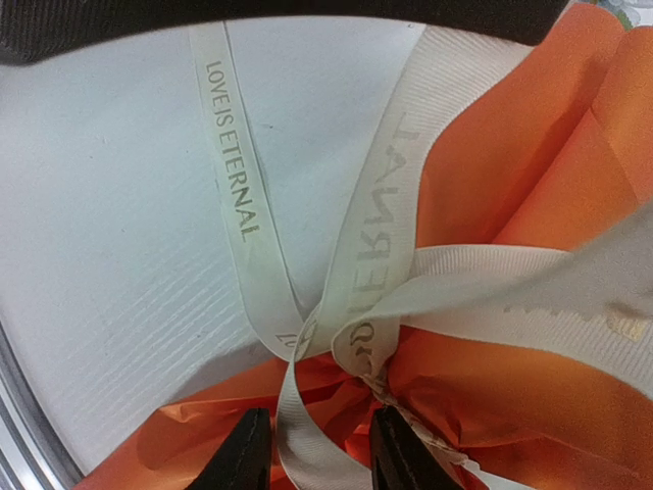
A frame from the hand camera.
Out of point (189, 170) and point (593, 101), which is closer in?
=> Point (593, 101)
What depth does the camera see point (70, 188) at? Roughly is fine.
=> 18 centimetres
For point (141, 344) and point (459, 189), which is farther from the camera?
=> Point (141, 344)
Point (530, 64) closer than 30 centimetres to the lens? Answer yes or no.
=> Yes
